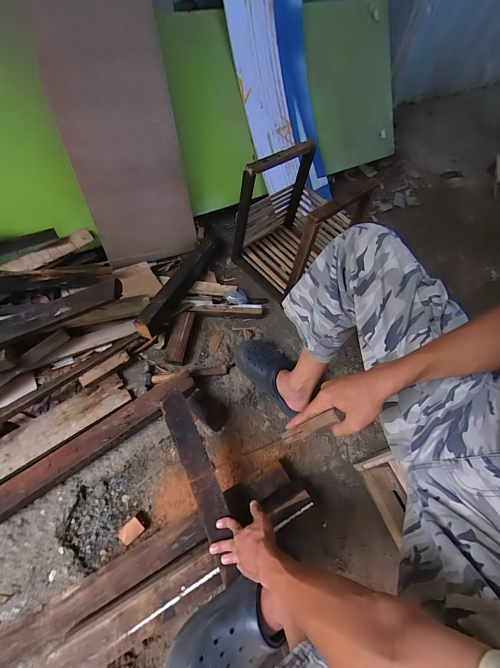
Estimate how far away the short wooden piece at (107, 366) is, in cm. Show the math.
Edges: (80, 384), (129, 354)
True size: about 16.3 cm
Apparent size = sqrt((129 - 80)^2 + (384 - 354)^2) = 57 px
Focal length: about 280 px
Depth = focal length * true size / apparent size = 280 * 16.3 / 57 = 80.1 cm
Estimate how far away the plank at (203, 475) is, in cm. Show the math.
Edges: (171, 392), (236, 576)
True size: about 42.2 cm
Apparent size = sqrt((236 - 171)^2 + (576 - 392)^2) = 195 px
Depth = focal length * true size / apparent size = 280 * 42.2 / 195 = 60.6 cm
